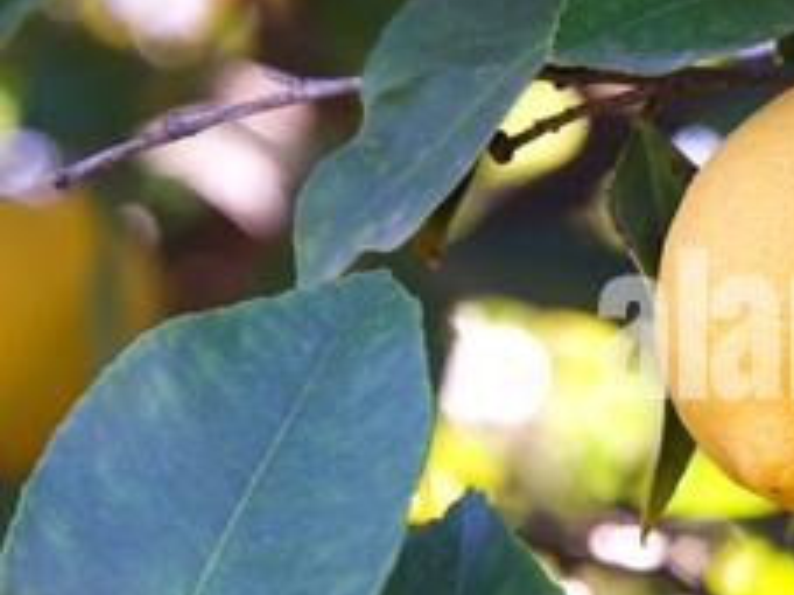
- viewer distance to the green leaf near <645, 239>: 79.5 centimeters
